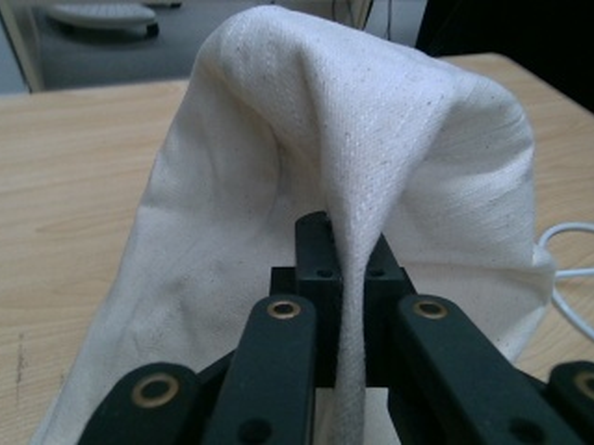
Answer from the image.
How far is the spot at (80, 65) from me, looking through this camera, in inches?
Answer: 60in
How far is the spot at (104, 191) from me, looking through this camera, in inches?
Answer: 12in
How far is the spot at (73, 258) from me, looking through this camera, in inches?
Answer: 10in
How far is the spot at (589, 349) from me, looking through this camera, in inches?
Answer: 11in
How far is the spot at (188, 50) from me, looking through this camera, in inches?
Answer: 67in
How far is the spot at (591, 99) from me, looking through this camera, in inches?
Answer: 39in
